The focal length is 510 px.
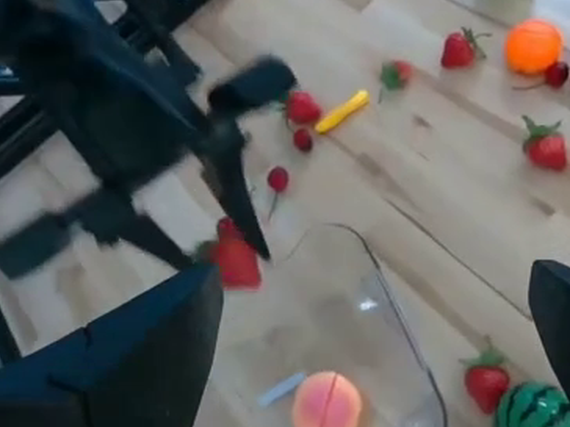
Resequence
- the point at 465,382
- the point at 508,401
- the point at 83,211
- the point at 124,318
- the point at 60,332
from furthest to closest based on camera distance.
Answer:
the point at 60,332, the point at 465,382, the point at 508,401, the point at 83,211, the point at 124,318

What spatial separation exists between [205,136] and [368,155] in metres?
0.242

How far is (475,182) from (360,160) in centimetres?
11.3

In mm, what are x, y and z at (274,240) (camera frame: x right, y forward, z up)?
(-8, 498, -25)

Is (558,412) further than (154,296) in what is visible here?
Yes

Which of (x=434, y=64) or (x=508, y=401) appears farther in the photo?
(x=434, y=64)

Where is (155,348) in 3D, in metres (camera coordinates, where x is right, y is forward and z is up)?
(-0.018, 0.076, -0.019)

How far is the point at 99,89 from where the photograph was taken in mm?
267

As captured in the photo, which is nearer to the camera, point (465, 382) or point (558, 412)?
point (558, 412)

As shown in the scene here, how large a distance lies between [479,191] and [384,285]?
0.392ft

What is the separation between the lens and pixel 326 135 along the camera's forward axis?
527 mm

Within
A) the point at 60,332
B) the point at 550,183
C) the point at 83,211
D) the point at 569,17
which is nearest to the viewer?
the point at 83,211

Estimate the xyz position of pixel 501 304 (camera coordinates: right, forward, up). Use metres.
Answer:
(0.173, 0.393, -0.073)

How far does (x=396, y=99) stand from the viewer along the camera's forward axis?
1.688ft

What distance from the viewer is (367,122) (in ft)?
1.691

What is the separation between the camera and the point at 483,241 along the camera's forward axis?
0.419m

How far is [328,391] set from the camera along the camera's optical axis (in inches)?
14.84

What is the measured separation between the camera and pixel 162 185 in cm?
58.1

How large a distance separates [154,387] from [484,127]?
0.452 metres

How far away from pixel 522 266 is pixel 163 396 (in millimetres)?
382

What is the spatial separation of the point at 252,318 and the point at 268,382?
5.9cm

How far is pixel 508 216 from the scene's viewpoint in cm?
41.9

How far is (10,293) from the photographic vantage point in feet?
1.949
